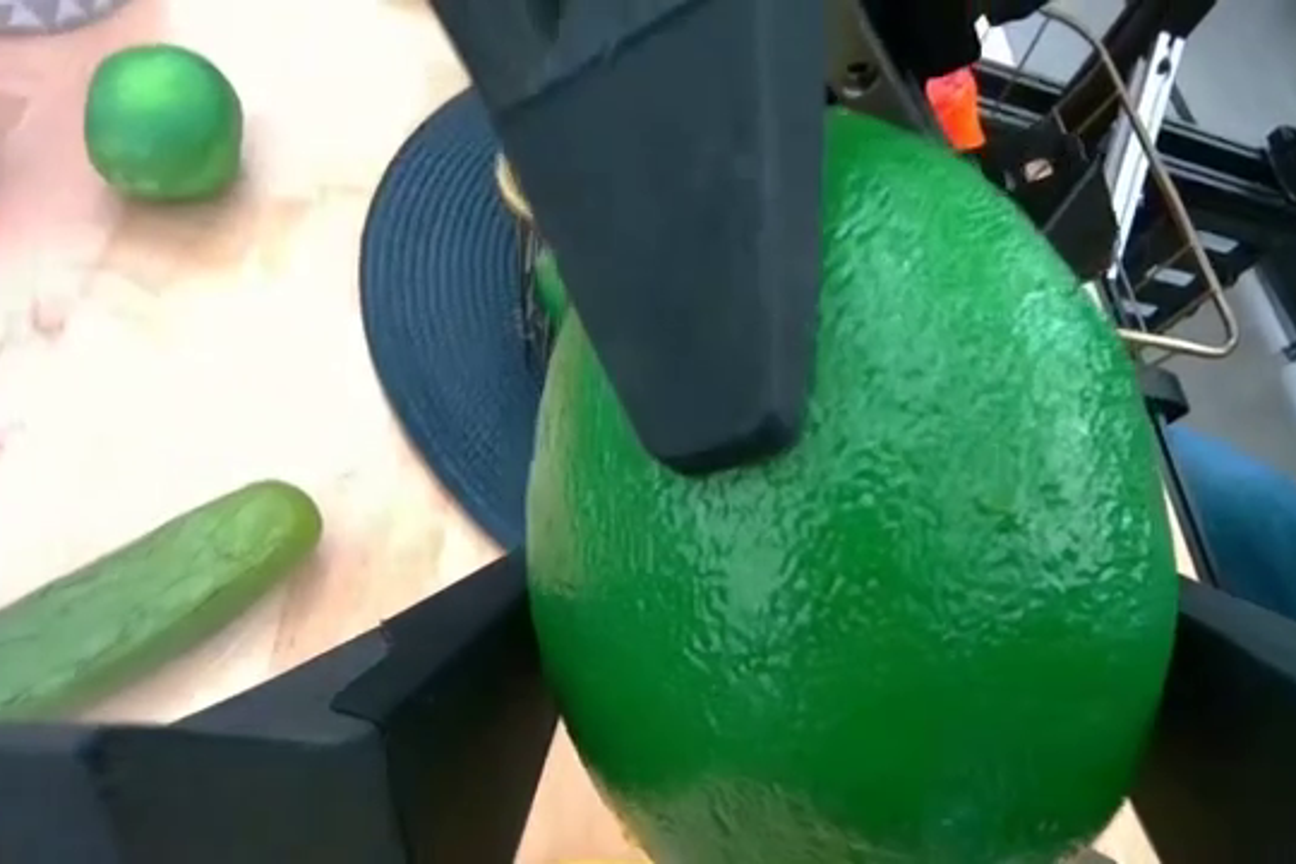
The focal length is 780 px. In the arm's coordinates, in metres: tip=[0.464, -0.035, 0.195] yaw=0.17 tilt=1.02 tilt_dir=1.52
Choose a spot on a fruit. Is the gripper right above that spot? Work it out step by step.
Fruit: pixel (853, 505)
Spot straight below the gripper: (810, 575)
Gap right in the picture ~ -0.015 m (measured parallel to the ground, though from here the point appears right of the landing spot)
Gap up in the picture ~ -0.016 m (measured parallel to the ground, though from here the point appears above the landing spot)
Picture right, in the arm's axes = (cos(yaw), sin(yaw)) = (cos(0.17), sin(0.17)) = (0.986, 0.169)
Picture up, in the arm's axes = (-sin(yaw), cos(yaw)) = (-0.169, 0.986)
Move = gap right * picture right + gap up * picture up = -0.015 * (0.986, 0.169) + (-0.016) * (-0.169, 0.986) = (-0.012, -0.018) m
Target = tip + move = (0.464, -0.035) + (-0.012, -0.018) = (0.452, -0.053) m
Distance to move = sqrt((-0.012)**2 + (-0.018)**2) = 0.022 m
Lined up (within 0.02 m)? 0.022 >= 0.02, so no
